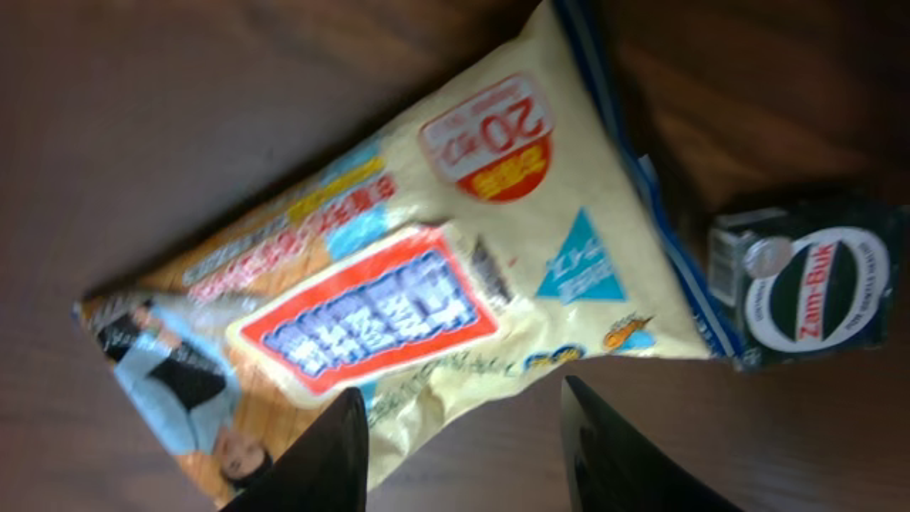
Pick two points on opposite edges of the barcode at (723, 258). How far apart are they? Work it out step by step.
Actual size ≈ 2.9 cm
Opposite edges: (723, 232), (723, 302)
Size in pixels = 302 - 232 = 70 px
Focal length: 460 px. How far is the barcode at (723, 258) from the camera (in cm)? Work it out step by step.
Distance = focal length × actual size / size in pixels = 460 × 2.9 / 70 = 19.1 cm
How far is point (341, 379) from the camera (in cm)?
17.0
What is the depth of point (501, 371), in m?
0.174
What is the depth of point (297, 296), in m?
0.156
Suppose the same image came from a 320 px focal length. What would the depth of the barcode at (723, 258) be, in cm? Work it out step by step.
Distance = focal length × actual size / size in pixels = 320 × 2.9 / 70 = 13.3 cm
